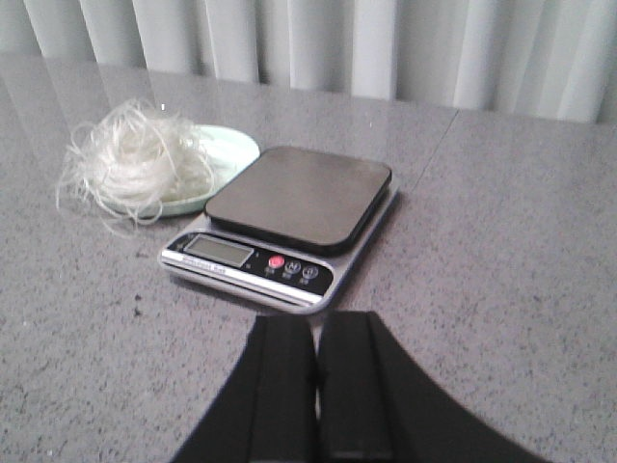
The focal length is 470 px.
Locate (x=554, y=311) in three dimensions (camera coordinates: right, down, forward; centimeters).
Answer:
(18.1, 6.6, 34.8)

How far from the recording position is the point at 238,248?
38.2cm

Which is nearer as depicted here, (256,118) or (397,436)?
(397,436)

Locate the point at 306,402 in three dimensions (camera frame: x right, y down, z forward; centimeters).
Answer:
(0.0, 3.0, 7.8)

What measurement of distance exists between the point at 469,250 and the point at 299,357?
0.346 metres

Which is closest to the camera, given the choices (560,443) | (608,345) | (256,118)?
(560,443)

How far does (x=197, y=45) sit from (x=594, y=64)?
2.004 ft

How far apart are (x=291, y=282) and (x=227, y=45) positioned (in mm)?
557

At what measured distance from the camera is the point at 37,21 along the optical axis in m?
0.920

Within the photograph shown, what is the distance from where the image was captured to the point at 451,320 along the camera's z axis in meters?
0.343

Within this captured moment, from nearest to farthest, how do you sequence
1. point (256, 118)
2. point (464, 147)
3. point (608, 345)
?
point (608, 345) → point (464, 147) → point (256, 118)

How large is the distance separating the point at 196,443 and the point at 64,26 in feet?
3.443

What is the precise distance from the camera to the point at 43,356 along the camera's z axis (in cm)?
32.9

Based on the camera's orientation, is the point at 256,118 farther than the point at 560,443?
Yes

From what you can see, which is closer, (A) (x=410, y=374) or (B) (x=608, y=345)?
(A) (x=410, y=374)

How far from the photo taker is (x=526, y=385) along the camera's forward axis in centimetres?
30.0

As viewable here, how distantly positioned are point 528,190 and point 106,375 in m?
0.412

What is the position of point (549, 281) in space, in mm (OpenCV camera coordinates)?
(190, 47, 373)

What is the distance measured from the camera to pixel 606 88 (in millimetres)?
609

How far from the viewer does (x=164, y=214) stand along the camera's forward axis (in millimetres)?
453

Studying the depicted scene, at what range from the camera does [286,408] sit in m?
0.076

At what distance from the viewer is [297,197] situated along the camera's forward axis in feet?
1.367

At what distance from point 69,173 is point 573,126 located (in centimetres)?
60.0
